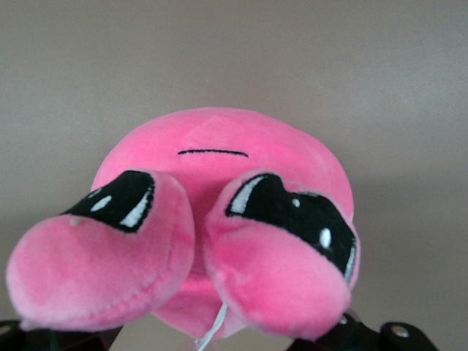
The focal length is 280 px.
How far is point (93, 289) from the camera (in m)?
0.081
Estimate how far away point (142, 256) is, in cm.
9.3
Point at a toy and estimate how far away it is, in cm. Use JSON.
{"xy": [215, 213], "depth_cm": 11.9}
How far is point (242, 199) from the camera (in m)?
0.118
